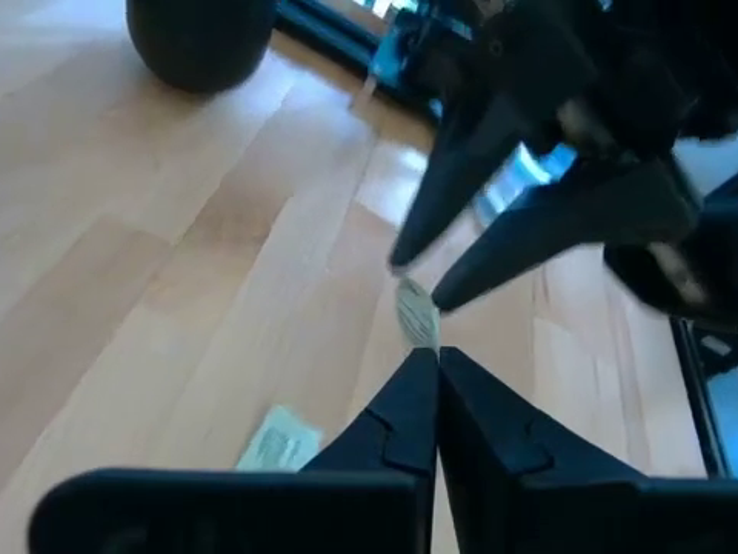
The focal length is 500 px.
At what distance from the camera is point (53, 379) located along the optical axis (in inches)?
9.58

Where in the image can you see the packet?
(412, 314)

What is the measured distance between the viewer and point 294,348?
0.31 m

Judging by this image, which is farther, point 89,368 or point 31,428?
point 89,368

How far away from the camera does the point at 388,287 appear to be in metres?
0.38

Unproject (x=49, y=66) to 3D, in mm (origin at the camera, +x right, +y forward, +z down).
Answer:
(-228, 355, -150)

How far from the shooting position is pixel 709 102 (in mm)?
151

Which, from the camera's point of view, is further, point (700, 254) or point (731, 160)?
point (731, 160)

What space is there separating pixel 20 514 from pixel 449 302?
0.668ft

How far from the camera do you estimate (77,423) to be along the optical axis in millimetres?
237

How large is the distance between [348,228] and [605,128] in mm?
251

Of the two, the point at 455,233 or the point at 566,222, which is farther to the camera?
the point at 455,233

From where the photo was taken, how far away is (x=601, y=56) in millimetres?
152

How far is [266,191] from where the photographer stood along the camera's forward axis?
1.252 ft

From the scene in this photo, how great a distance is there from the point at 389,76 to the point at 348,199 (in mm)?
185

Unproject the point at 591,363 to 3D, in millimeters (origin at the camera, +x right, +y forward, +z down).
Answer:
(198, 439, 77)

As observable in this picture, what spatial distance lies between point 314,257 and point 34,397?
0.623 feet

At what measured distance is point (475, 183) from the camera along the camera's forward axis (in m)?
0.15
